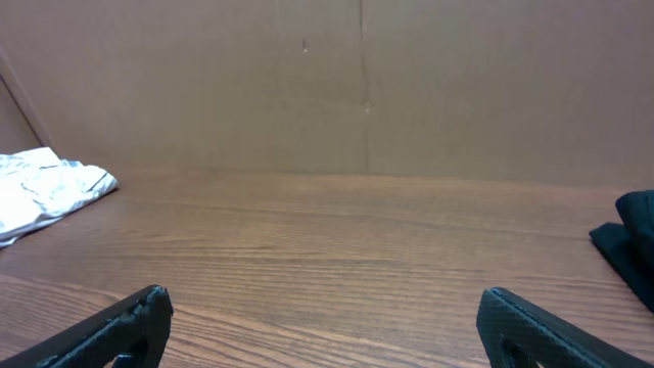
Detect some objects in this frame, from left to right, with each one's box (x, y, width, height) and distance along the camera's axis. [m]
- white cloth: [0, 147, 118, 101], 0.594 m
- black cloth: [590, 190, 64, 122], 0.358 m

